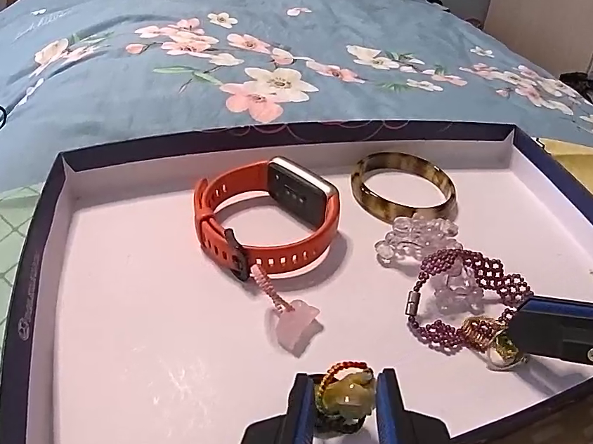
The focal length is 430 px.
Question: Not the length, the width: how wide is the orange watch @ 297,189?
Answer: Around 0.066 metres, I'd say.

Question: What's the 3D distance the tray @ 141,360 to the orange watch @ 297,189?
Answer: Estimated: 0.109 metres.

Question: What's the camera depth reading for the orange watch @ 297,189?
Answer: It's roughly 0.208 metres from the lens.

